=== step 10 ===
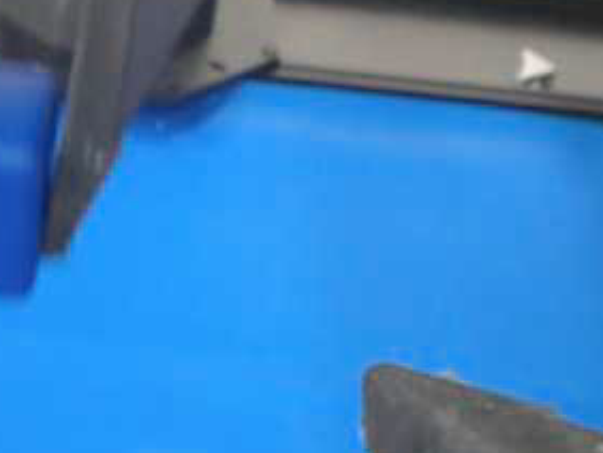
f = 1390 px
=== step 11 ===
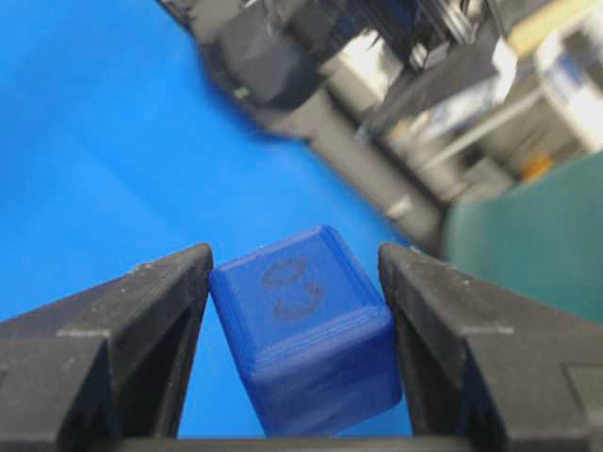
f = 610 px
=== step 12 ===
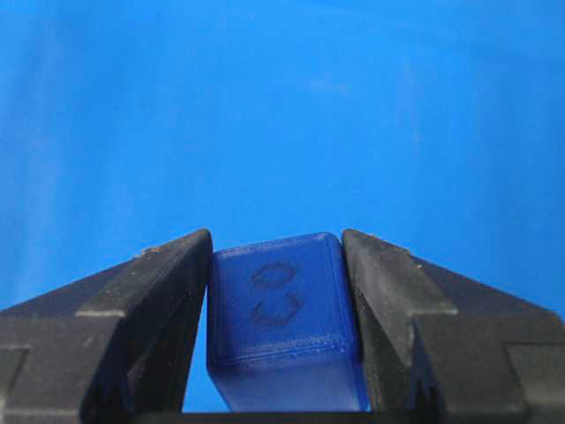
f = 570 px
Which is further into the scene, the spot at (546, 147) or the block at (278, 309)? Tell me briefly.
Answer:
Looks like the spot at (546, 147).
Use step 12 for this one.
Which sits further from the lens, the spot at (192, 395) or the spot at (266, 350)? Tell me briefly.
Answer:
Probably the spot at (192, 395).
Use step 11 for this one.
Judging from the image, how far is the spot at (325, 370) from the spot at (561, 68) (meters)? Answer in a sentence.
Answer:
That's roughly 2.297 metres.
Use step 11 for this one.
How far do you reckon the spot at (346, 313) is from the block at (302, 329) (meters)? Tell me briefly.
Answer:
Best guess: 0.010 metres.
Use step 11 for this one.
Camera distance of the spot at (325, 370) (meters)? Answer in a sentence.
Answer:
The depth is 0.129 metres.
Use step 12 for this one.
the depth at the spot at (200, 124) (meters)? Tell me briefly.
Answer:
Roughly 0.377 metres from the viewpoint.
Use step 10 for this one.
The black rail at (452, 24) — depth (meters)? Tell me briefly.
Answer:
Maybe 0.897 metres.
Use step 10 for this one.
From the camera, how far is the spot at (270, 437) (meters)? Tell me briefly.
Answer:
Close to 0.567 metres.
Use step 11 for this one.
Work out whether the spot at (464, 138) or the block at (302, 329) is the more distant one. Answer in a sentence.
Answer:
The more distant is the spot at (464, 138).
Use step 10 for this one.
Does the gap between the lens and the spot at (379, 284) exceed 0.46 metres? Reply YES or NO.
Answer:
YES
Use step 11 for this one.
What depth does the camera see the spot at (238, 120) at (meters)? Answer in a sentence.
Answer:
It's about 0.673 metres away.
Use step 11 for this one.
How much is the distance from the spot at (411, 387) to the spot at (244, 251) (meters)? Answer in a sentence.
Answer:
It comes to 0.469 metres.
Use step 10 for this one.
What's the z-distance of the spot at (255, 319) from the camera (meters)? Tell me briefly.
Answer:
Roughly 0.626 metres.
